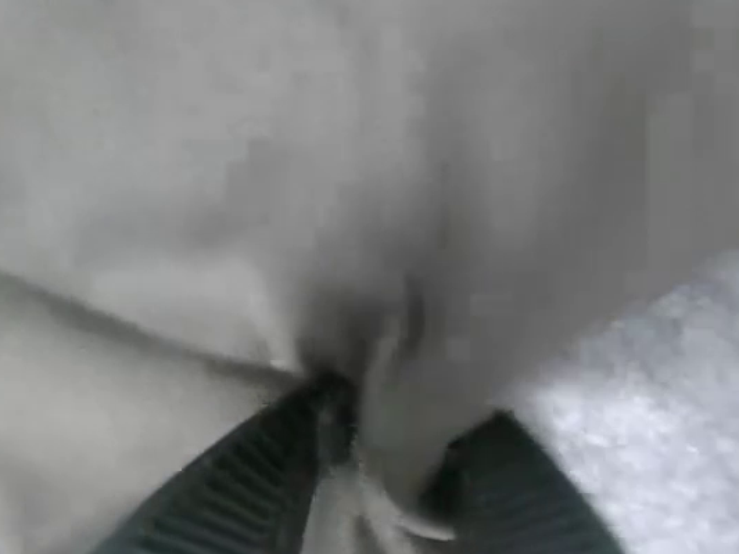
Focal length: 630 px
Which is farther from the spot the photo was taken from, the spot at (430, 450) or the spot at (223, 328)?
spot at (223, 328)

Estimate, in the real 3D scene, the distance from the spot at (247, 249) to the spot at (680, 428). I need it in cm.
9.8

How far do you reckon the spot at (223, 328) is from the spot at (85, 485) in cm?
5.1

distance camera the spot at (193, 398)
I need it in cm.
14.2

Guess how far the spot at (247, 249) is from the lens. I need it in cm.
13.4

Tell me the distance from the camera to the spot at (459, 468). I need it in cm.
10.0

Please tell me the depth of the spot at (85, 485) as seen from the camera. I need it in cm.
14.7

